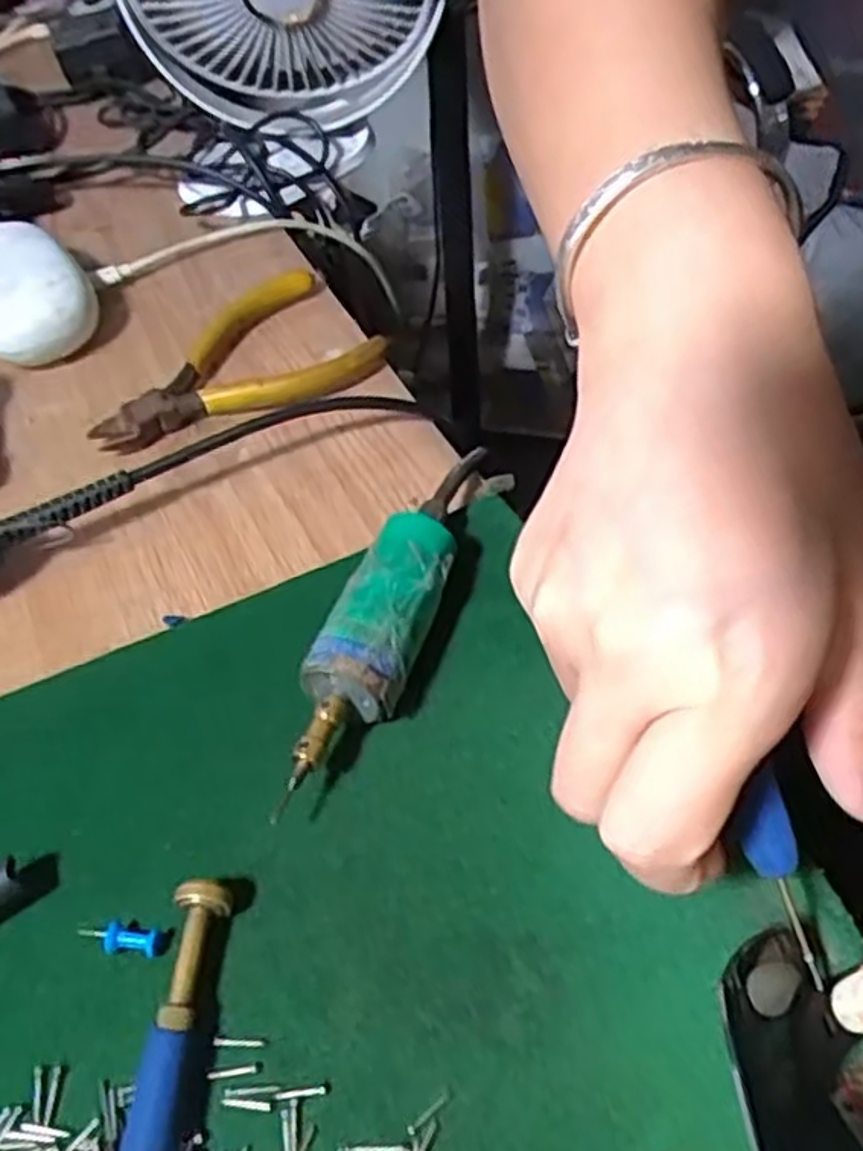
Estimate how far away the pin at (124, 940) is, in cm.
24.0
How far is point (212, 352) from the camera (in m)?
0.383
